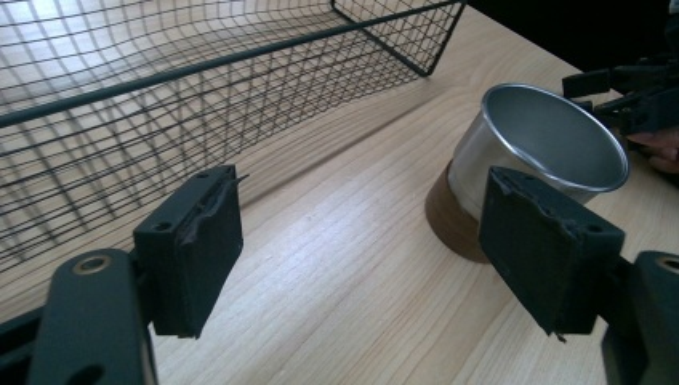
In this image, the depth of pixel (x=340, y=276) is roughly 194 mm.
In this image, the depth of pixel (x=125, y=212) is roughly 188 mm.
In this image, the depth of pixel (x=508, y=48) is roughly 429 mm.
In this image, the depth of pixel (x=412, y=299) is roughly 195 mm.
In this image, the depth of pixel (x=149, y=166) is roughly 210 mm.
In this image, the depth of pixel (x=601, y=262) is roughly 70 mm.
